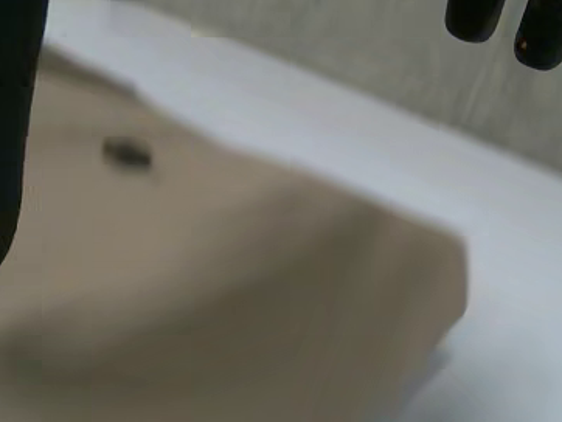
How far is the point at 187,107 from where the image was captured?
1.848ft

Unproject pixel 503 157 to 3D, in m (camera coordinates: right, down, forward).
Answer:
(0.219, -0.053, 0.600)

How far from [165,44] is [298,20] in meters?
0.16

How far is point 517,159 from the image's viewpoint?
1.971ft

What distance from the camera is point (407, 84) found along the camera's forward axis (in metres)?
0.67

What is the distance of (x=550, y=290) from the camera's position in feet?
1.26

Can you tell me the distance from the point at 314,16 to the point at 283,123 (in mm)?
210

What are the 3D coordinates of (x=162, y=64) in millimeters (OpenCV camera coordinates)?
(-127, -157, 655)

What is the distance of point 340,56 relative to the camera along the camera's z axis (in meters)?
0.71

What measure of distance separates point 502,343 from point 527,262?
0.11 metres

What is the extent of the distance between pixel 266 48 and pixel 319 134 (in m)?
0.25

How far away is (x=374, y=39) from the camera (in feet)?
2.22

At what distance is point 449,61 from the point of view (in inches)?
24.80

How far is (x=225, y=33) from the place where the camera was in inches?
31.72

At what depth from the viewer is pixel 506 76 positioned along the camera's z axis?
1.965ft

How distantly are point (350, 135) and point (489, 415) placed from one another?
0.34 m

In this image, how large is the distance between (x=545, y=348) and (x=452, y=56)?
383 mm

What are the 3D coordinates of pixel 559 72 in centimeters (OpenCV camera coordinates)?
(26.1, -13.0, 56.7)
